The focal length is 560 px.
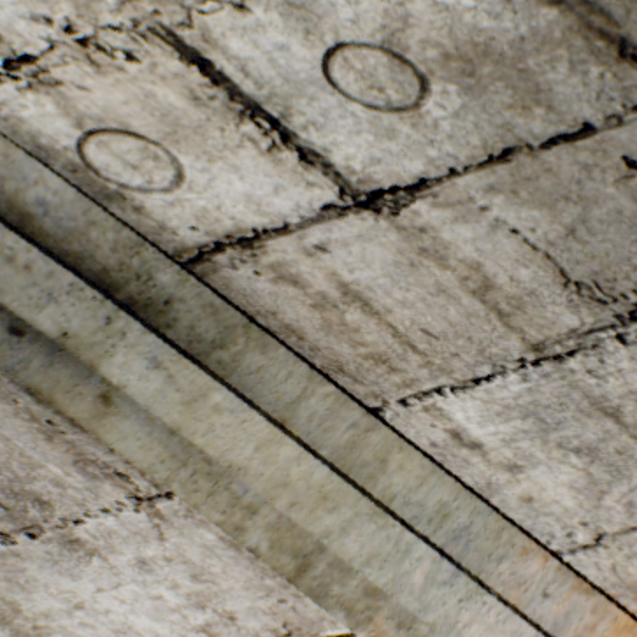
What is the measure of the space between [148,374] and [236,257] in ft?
0.65

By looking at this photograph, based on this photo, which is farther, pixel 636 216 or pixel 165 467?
pixel 165 467

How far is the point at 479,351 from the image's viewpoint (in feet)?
2.48

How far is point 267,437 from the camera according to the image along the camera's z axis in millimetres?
747

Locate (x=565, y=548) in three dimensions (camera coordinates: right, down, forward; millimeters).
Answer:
(349, 325, 718)

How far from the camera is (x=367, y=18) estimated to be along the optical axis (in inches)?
28.9

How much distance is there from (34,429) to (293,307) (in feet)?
1.40

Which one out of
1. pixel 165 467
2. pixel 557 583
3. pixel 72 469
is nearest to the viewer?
pixel 557 583

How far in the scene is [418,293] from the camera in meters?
0.77

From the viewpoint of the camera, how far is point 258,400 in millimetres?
779

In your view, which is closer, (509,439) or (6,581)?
(509,439)

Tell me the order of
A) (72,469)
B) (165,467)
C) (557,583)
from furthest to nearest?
1. (72,469)
2. (165,467)
3. (557,583)

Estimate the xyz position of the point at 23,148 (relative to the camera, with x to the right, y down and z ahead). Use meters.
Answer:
(-0.37, -0.21, 0.82)

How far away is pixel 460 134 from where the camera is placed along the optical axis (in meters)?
0.75

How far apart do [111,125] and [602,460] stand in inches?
31.1

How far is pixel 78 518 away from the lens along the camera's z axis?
87 centimetres

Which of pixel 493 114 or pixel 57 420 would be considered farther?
pixel 57 420

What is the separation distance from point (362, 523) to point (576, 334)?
0.39 m

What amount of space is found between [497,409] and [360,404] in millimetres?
191

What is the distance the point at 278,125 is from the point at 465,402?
44 cm

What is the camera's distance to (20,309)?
2.61 ft

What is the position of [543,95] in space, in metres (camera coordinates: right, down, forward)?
(0.29, -0.28, 0.73)

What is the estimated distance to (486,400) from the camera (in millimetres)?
751
